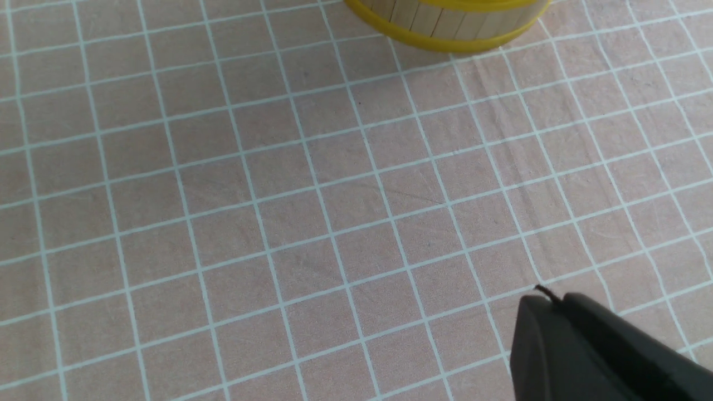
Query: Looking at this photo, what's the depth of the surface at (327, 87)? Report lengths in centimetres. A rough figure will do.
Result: 42 cm
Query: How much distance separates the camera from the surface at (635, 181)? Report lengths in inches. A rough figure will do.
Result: 18 in
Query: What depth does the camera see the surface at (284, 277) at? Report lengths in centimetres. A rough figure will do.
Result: 37 cm
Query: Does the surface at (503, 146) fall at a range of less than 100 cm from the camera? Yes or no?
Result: Yes
